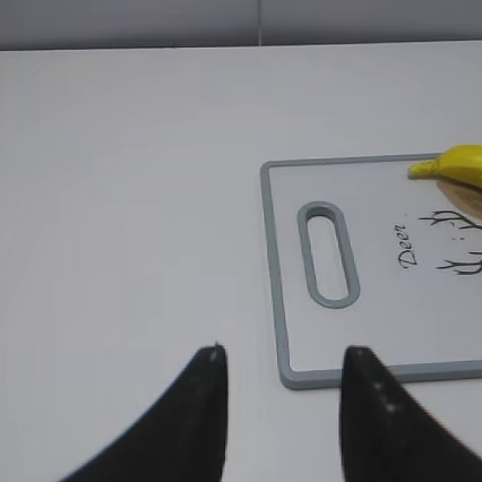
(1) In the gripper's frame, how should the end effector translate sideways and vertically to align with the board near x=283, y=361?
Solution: 0.003 m to the right, then 0.140 m down.
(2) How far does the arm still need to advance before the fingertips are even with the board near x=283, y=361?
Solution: ~0.230 m.
